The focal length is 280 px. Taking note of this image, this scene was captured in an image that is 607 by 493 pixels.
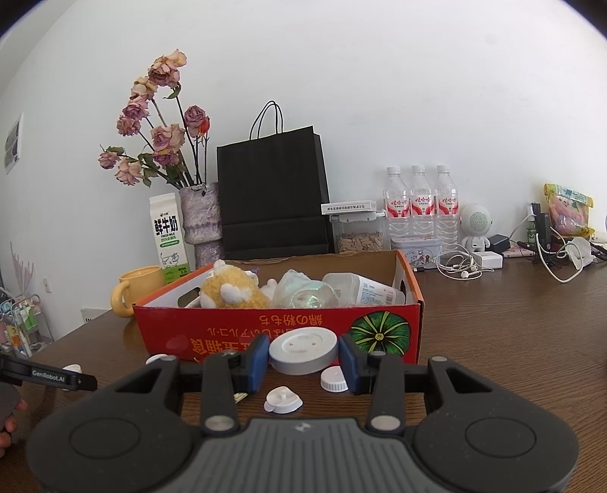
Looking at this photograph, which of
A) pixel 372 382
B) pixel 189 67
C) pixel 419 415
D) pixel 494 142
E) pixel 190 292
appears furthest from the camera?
pixel 189 67

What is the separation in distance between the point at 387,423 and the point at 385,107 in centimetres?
73.0

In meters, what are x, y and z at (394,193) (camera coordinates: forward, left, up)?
(0.625, -0.214, 0.188)

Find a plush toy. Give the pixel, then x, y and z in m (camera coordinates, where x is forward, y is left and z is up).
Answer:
[231, 291], at (0.265, 0.069, -0.017)

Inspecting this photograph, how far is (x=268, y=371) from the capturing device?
0.272 m

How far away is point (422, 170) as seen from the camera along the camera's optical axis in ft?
1.955

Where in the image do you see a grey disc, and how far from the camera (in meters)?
(304,350), 0.125 meters

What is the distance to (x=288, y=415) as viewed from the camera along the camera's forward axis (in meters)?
0.207

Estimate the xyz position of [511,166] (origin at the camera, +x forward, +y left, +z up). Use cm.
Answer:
(55.5, -55.0, 28.3)

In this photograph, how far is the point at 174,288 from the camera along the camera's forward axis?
384 millimetres

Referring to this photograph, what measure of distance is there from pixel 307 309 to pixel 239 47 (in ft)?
2.681

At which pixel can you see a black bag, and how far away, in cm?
(271, 197), 61.3 cm

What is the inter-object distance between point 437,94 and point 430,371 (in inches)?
29.35

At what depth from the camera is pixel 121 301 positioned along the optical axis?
425mm

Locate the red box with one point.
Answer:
(281, 334)

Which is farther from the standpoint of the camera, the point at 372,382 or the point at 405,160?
the point at 405,160

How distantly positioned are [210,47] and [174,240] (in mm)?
625

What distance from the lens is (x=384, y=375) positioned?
7.9 centimetres

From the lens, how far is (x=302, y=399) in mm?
227

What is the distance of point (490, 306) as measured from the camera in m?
0.341

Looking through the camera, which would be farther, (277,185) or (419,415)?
(277,185)
